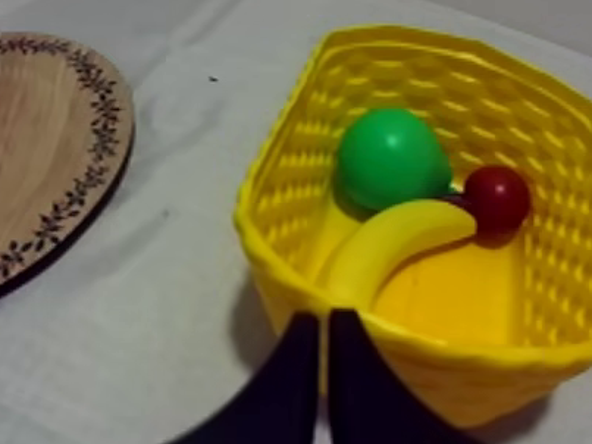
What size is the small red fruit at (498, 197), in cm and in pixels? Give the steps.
True size ≈ 4.5 cm
Opposite edges: (485, 167), (512, 230)
Size in the image = √((512 - 485)² + (230 - 167)²) = 69 px
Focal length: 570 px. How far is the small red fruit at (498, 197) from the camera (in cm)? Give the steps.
Depth = focal length × true size / size in the image = 570 × 4.5 / 69 = 37.2 cm
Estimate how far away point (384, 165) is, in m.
0.343
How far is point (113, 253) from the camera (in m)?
0.321
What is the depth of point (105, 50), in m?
0.464
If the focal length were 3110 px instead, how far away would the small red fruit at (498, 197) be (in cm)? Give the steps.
Depth = focal length × true size / size in the image = 3110 × 4.5 / 69 = 202.8 cm
